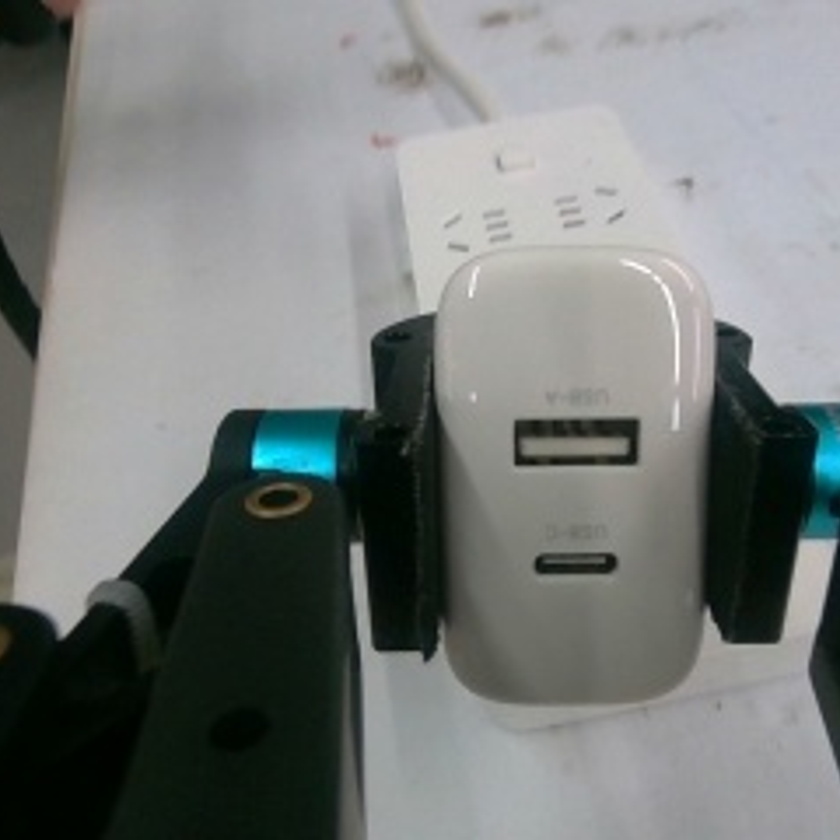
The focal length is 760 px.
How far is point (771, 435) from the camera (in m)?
0.084
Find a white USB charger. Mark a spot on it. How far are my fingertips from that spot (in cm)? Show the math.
Where the fingertips would meet: pixel (553, 462), depth ≈ 11.2 cm
White USB charger: pixel (575, 474), depth ≈ 9.5 cm
Ahead = object depth - fingertip depth = 9.5 - 11.2 = -1.7 cm
Right of the fingertips ≈ 0.1 cm
Down from the fingertips ≈ 0.0 cm
Straight-line distance = sqrt(ahead^2 + right^2 + down^2) = sqrt((-1.7)^2 + 0.1^2 + 0.0^2) = 1.7 cm
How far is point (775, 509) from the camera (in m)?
0.087
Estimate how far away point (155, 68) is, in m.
0.405
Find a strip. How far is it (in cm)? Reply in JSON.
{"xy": [533, 183], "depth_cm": 27.0}
